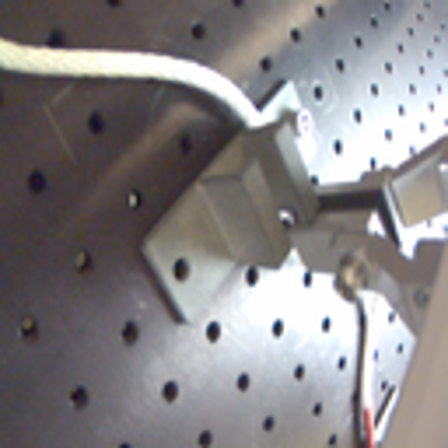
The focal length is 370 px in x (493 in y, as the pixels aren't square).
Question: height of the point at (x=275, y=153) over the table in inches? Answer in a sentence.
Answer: Measured up from the table, the point at (x=275, y=153) is at 0.9 inches.

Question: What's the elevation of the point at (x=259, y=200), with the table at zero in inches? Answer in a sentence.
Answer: Measured up from the table, the point at (x=259, y=200) is at 1.1 inches.

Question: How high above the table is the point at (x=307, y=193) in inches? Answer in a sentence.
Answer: Relative to the table, the height of the point at (x=307, y=193) is 1.1 inches.

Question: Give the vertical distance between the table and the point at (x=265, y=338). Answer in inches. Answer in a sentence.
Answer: Relative to the table, the height of the point at (x=265, y=338) is 0.0 inches.

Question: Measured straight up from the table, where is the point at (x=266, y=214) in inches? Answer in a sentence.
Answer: Relative to the table, the height of the point at (x=266, y=214) is 1.1 inches.

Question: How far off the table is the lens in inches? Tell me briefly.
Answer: The camera is 4.6 inches above the table.

